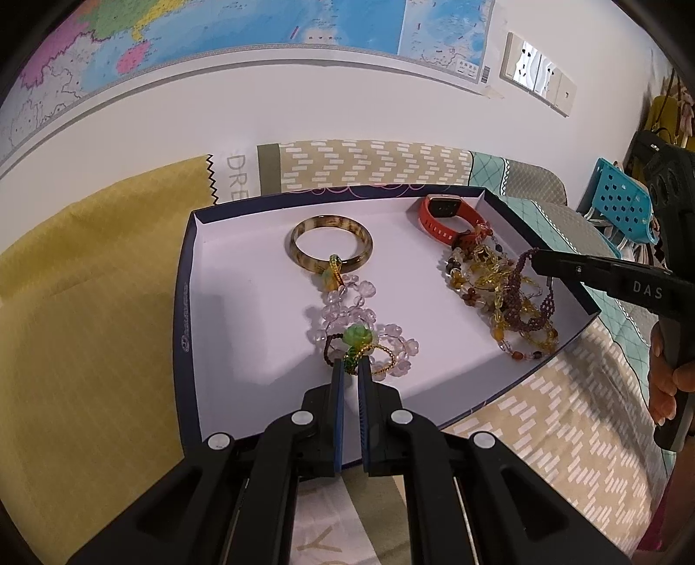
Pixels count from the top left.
Input: Less than 0.13 metres from the camera: is that where pixel (360,250) is?
Output: No
Input: Less than 0.4 metres from the camera: is that where pixel (226,154) is?
Output: Yes
Input: Less than 0.1 metres from the camera: is that where pixel (127,286) is?
Output: No
